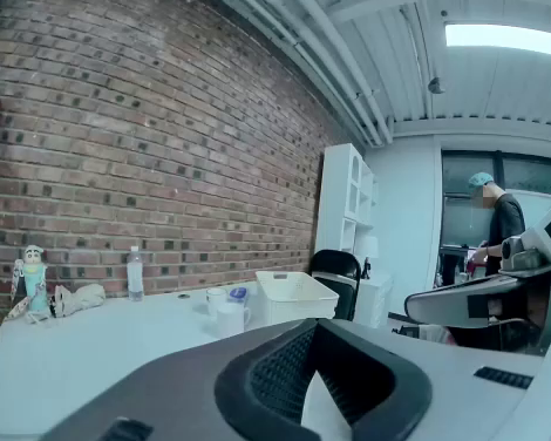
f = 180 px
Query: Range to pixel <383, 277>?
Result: 1.37 meters
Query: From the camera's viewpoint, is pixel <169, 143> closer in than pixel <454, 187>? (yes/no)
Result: yes
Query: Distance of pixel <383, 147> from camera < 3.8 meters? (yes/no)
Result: yes
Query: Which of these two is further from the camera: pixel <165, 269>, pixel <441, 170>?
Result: pixel <441, 170>
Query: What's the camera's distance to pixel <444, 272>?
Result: 1.77 meters
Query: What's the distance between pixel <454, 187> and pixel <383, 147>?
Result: 1.21 meters
